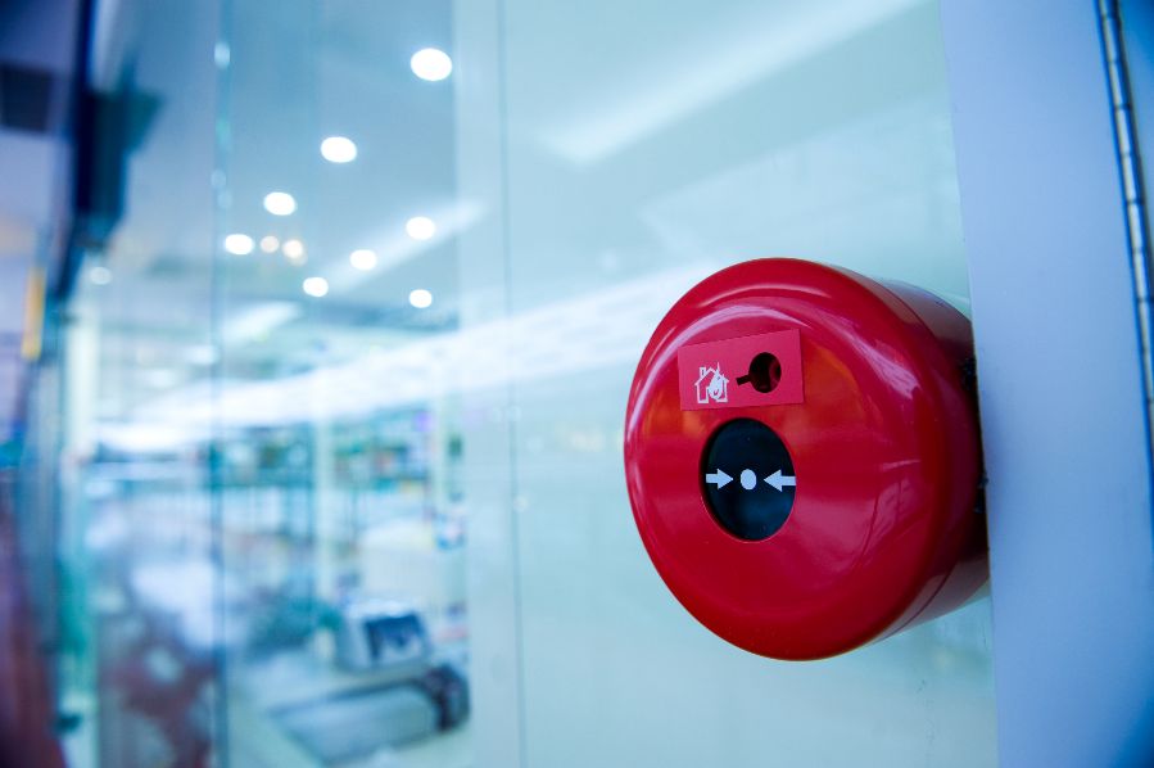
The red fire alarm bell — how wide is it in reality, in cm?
About 12.8 cm.
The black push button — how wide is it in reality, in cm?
About 4.2 cm.
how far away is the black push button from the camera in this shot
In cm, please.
About 28.7 cm.
